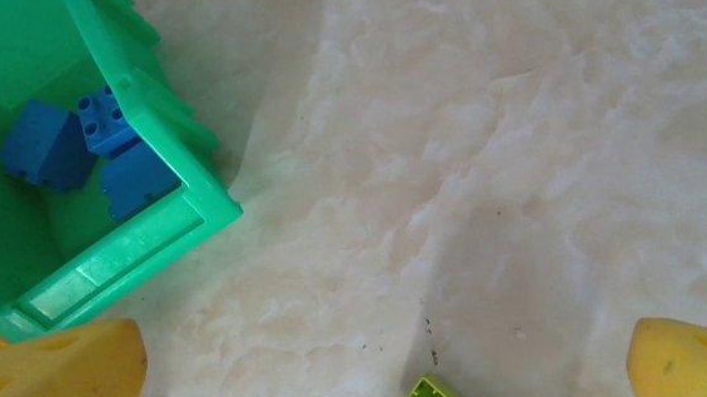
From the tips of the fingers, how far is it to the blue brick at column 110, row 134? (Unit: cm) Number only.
21
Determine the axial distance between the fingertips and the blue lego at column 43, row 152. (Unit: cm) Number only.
17
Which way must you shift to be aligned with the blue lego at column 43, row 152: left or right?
left
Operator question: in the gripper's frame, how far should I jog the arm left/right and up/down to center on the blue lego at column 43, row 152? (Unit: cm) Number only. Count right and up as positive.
-18, -4
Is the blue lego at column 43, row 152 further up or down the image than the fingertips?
up
